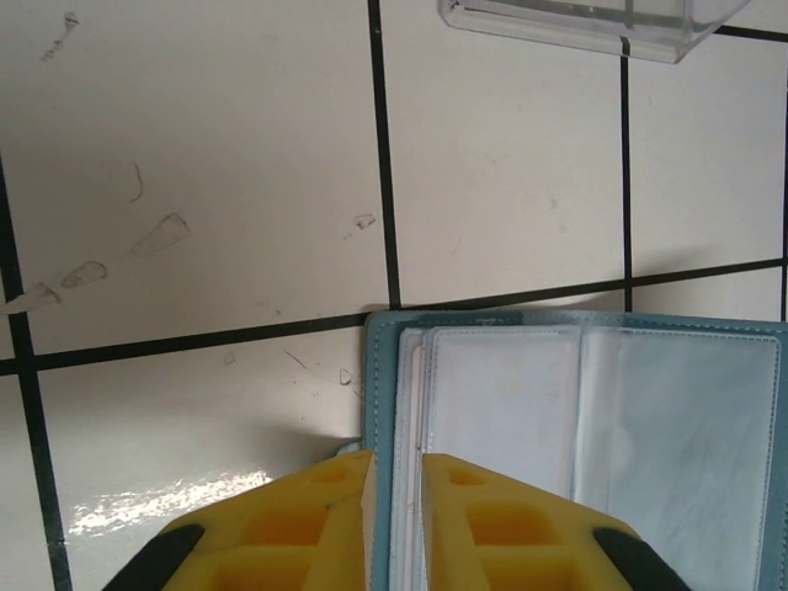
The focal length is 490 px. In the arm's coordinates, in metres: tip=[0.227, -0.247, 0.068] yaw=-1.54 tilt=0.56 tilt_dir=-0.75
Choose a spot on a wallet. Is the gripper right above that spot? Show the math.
Wallet: pixel (649, 419)
Going straight down, the gripper lands at: (317, 397)
Gap right in the picture ~ 0.118 m
Gap up in the picture ~ -0.017 m
Picture right, in the arm's axes = (cos(yaw), sin(yaw)) = (cos(-1.54), sin(-1.54)) = (0.031, -1.000)
Picture up, in the arm's axes = (-sin(yaw), cos(yaw)) = (1.000, 0.031)
Move = gap right * picture right + gap up * picture up = 0.118 * (0.031, -1.000) + (-0.017) * (1.000, 0.031) = (-0.013, -0.119) m
Goal = tip + move = (0.227, -0.247) + (-0.013, -0.119) = (0.214, -0.366) m
Distance to move = sqrt((-0.013)**2 + (-0.119)**2) = 0.120 m
Lined up (within 0.02 m)? 0.120 >= 0.02, so no
